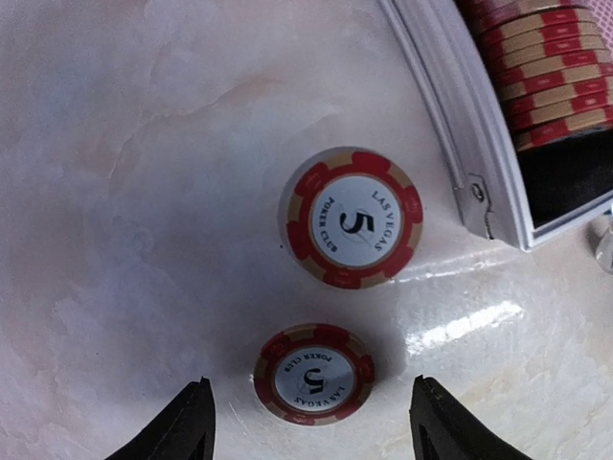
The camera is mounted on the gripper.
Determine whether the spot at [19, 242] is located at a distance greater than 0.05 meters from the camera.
Yes
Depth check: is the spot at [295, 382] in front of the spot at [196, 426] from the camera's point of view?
No
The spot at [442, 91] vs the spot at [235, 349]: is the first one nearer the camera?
Yes
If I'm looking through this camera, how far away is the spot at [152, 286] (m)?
0.100 meters
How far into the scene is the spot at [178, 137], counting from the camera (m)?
0.094 meters
